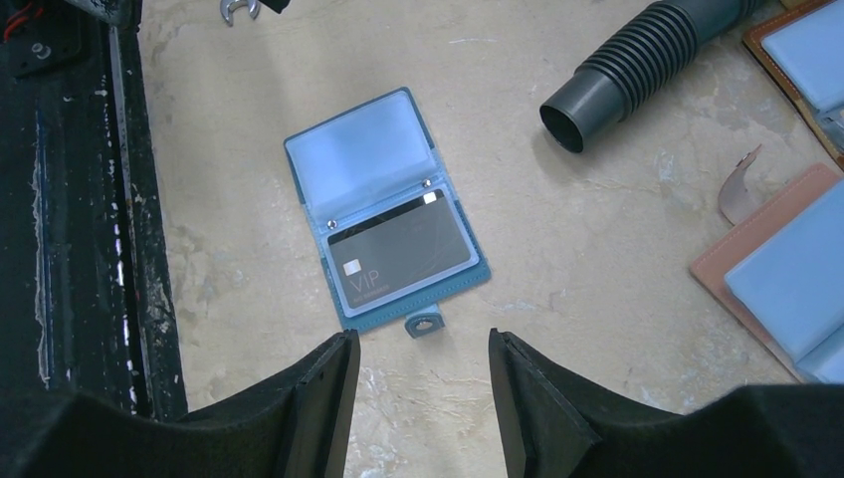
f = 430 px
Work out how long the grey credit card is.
8.6 cm

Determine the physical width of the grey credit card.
5.3 cm

